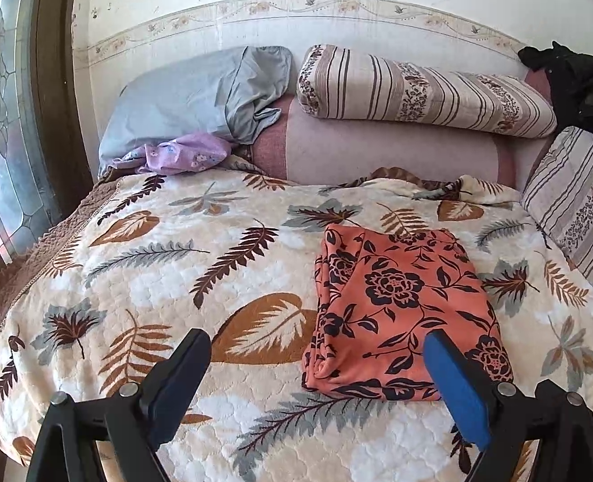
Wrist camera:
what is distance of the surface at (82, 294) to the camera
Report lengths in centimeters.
About 35.4 cm from the camera.

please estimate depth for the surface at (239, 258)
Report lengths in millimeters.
It's about 450 mm away.

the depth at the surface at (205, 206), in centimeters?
Estimated at 58.5 cm.

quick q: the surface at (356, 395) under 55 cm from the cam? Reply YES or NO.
YES

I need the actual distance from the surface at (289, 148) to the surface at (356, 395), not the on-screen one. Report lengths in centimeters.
My estimate is 60.5 cm.

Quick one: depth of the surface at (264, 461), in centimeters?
19.1 cm.

